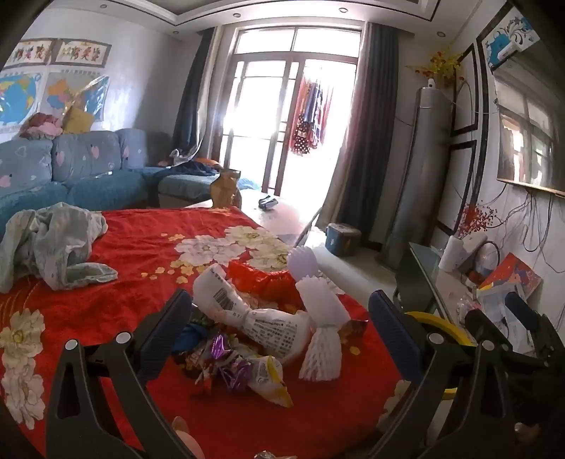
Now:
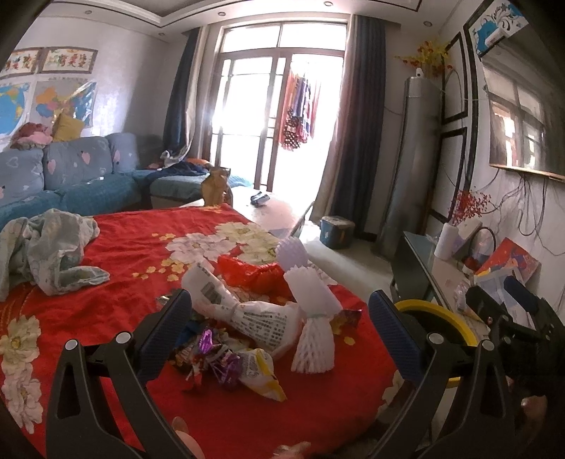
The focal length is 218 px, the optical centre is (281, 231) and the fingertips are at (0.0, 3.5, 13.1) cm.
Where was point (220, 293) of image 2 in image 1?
[231, 300]
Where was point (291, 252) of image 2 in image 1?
[302, 261]
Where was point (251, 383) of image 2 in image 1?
[260, 389]
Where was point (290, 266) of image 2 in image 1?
[302, 275]
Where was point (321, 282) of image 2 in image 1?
[331, 293]
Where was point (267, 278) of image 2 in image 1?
[277, 285]
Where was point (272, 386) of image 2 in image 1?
[280, 393]
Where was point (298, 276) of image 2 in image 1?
[309, 286]
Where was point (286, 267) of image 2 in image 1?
[297, 276]
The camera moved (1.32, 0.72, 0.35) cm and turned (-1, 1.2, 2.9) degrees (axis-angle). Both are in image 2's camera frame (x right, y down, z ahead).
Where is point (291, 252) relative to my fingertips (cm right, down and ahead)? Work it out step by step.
Same point in image 1: (302, 261)
Lens distortion: small
Corrected for the turn = (302, 261) rotated by (1, -1.2, -2.9) degrees = (299, 256)
Parallax in x = 299 - 291 = 8 px, too small to triangulate
Depth ≈ 35.2 cm
Right of the camera = (x - centre x) × depth / focal length = (291 - 281) × 35.2 / 218 = 1.6 cm
Down from the camera = (y - centre y) × depth / focal length = (252 - 231) × 35.2 / 218 = 3.4 cm
From the fingertips = (right, down, depth) - fingertips = (1.6, 3.4, 35.2) - (0.0, 3.5, 13.1) = (1.6, -0.1, 22.1) cm
Is that point where the fingertips would close? no
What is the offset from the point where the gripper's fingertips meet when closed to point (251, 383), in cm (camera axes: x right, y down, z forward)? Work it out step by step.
Same point in image 1: (260, 389)
Lens distortion: too large to triangulate
Depth ≈ 18.6 cm
Right of the camera ≈ -3.1 cm
Down from the camera ≈ 16.0 cm
From the fingertips = (right, down, depth) - fingertips = (-3.1, 16.0, 18.6) - (0.0, 3.5, 13.1) = (-3.1, 12.5, 5.5) cm
Is that point where the fingertips would close? no
